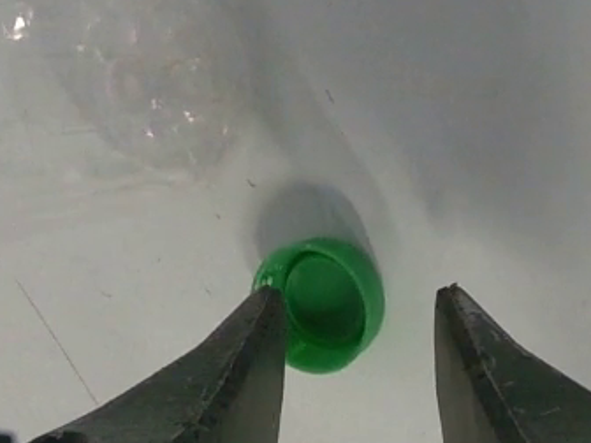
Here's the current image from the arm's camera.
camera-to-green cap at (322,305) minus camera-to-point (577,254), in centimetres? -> 3.0 centimeters
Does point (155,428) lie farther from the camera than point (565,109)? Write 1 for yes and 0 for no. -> 0
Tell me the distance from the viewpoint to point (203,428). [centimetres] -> 8.5 centimeters
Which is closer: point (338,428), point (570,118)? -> point (570,118)
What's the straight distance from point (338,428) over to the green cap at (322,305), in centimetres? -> 3.4 centimeters
